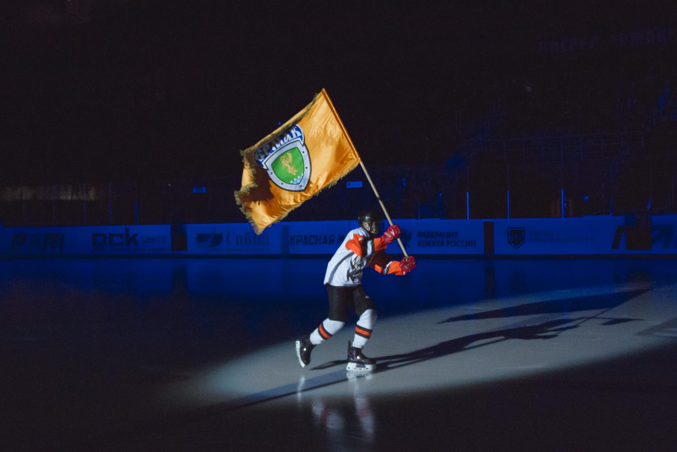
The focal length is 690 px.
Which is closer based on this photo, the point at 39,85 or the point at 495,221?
the point at 495,221

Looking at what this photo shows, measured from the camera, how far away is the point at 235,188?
31.5 metres

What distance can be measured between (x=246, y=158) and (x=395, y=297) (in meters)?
6.53

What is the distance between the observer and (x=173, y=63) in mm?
30656

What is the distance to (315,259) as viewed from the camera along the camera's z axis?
26.2 meters

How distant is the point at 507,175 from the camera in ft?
91.8

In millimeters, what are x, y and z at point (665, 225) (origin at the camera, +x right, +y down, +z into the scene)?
(10963, -8, 23047)

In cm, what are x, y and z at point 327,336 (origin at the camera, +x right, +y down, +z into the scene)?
(-11, 119, 735)

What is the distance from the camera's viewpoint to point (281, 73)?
115 ft

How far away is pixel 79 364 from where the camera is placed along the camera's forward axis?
7879mm

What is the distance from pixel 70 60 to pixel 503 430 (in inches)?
1149

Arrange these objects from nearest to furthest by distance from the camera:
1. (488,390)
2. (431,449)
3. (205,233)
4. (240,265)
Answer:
(431,449), (488,390), (240,265), (205,233)

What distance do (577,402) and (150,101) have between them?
1295 inches

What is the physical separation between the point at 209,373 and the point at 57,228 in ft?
89.5

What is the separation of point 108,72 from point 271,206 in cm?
2798

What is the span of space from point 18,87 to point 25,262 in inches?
371

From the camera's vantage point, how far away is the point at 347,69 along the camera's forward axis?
35.1 meters

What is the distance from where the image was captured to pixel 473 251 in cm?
2530

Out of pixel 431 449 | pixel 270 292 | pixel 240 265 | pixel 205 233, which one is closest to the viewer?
pixel 431 449

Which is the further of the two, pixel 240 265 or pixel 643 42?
pixel 643 42

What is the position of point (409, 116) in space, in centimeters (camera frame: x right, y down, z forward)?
(352, -542, 3400)

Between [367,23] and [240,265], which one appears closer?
[240,265]

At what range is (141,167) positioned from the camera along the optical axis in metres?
35.9
